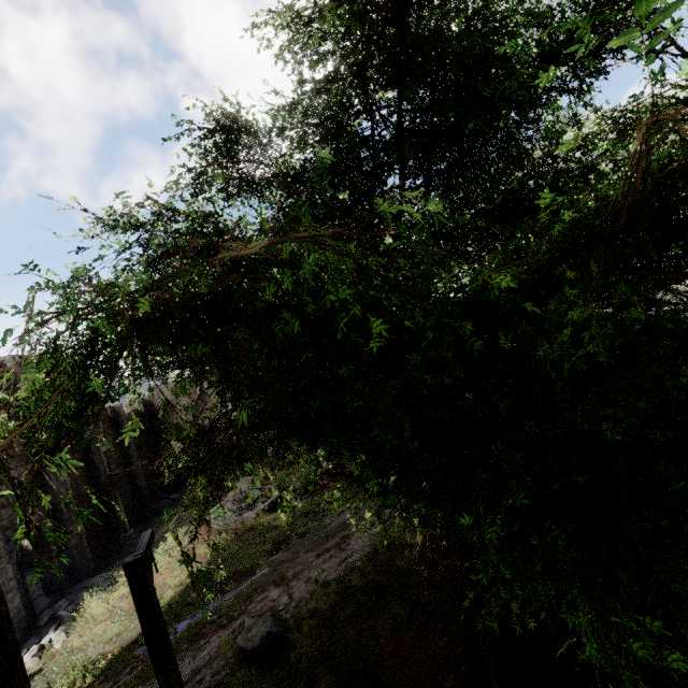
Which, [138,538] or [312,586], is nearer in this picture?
[312,586]

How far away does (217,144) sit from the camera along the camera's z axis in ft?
22.7

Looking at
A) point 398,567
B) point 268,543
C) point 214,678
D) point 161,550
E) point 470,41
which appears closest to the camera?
point 470,41

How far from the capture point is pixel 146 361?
1.81 meters

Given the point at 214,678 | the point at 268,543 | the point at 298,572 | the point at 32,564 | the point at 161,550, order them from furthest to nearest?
the point at 32,564, the point at 161,550, the point at 268,543, the point at 298,572, the point at 214,678

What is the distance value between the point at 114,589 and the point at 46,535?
735 inches

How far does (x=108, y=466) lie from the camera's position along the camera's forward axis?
944 inches

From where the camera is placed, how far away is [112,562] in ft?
64.0

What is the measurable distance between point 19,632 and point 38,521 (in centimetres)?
447

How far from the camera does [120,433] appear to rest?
87.7ft

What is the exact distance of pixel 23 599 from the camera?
1466cm

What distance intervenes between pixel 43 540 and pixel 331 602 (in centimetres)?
1535

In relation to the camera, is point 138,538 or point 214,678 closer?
point 214,678

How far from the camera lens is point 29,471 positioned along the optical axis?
16969mm

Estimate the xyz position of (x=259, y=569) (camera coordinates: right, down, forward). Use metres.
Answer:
(-3.44, 9.17, 14.01)

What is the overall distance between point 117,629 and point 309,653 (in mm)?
8320

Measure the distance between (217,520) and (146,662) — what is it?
790cm

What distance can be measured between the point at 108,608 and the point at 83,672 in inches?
148

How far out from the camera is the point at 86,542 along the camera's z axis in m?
18.9

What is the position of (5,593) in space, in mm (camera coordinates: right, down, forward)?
(-13299, 9831, 13531)

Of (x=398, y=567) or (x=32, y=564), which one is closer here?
(x=398, y=567)

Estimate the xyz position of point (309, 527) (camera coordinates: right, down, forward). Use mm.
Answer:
(-1623, 8517, 15984)

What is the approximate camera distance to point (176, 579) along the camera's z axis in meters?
14.8
